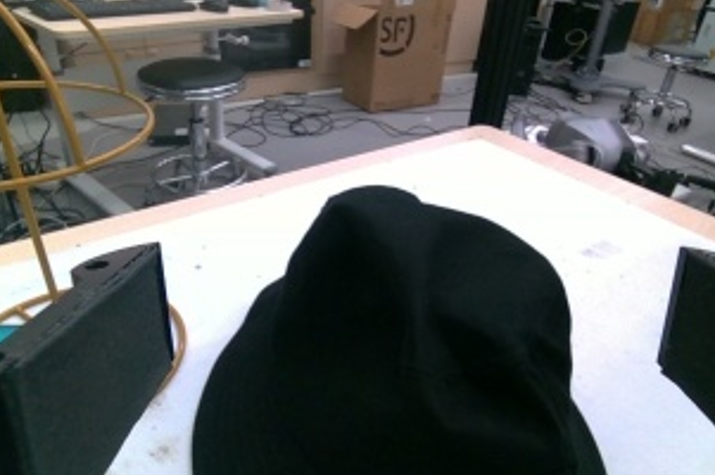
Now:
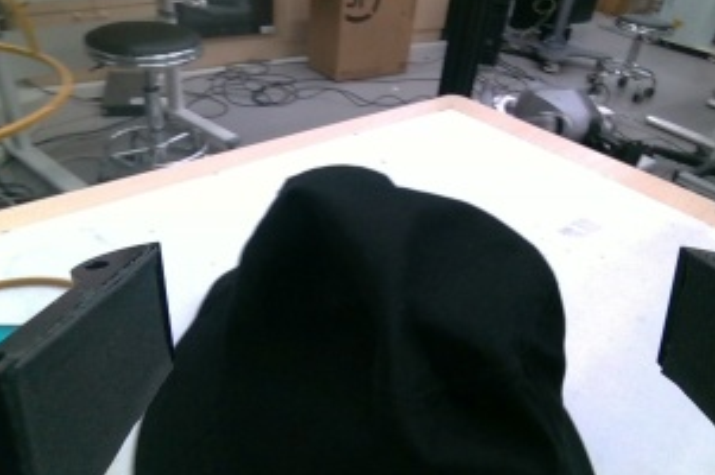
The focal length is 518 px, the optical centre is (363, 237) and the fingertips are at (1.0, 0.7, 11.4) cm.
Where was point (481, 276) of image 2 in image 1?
[494, 280]
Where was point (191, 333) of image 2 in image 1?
[239, 335]
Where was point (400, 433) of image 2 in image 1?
[422, 406]
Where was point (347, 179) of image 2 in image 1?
[381, 197]
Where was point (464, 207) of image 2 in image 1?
[481, 222]
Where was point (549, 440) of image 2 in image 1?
[553, 419]
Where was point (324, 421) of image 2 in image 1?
[358, 400]
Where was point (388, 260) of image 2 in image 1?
[414, 263]
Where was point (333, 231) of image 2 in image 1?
[368, 242]
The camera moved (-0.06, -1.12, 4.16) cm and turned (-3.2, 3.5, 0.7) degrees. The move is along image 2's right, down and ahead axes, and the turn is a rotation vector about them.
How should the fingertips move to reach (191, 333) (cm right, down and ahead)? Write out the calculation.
In image 1: (239, 335)
Lens distortion: small
Without the rotation = (239, 335) rotated by (3.2, -3.5, -0.7) degrees = (207, 308)
Parallax in y = 308 - 333 = -25 px
Pixels from centre = 308 - 237 = 71 px
Depth = (focal length · move down - pixels from centre · move ahead) / parallax = (518 · (-1.12) - 71 · 4.16) / (-25) = (-580.16 - 295.36) / (-25) = -875.52 / (-25) = 35.0 cm
Right of the camera = (x - centre x) · depth / focal length = (191 - 363) · 35.0 / 518 = -11.6 cm
Down from the camera = (y - centre y) · depth / focal length = (333 - 237) · 35.0 / 518 = 6.5 cm
From the fingertips = (right, down, depth) - fingertips = (-11.6, 6.5, 35.0) - (1.0, 0.7, 11.4) = (-12.6, 5.8, 23.6) cm
Would closing now pinch that exact spot? no
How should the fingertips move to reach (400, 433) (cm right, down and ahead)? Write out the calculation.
In image 1: (422, 406)
Lens distortion: small
Without the rotation = (422, 406) rotated by (3.2, -3.5, -0.7) degrees = (391, 373)
Parallax in y = 373 - 433 = -60 px
Pixels from centre = 373 - 237 = 136 px
Depth = (focal length · move down - pixels from centre · move ahead) / parallax = (518 · (-1.12) - 136 · 4.16) / (-60) = (-580.16 - 565.76) / (-60) = -1145.92 / (-60) = 19.1 cm
Right of the camera = (x - centre x) · depth / focal length = (400 - 363) · 19.1 / 518 = 1.4 cm
Down from the camera = (y - centre y) · depth / focal length = (433 - 237) · 19.1 / 518 = 7.2 cm
From the fingertips = (right, down, depth) - fingertips = (1.4, 7.2, 19.1) - (1.0, 0.7, 11.4) = (0.4, 6.5, 7.7) cm
Would closing now pinch that exact spot? no
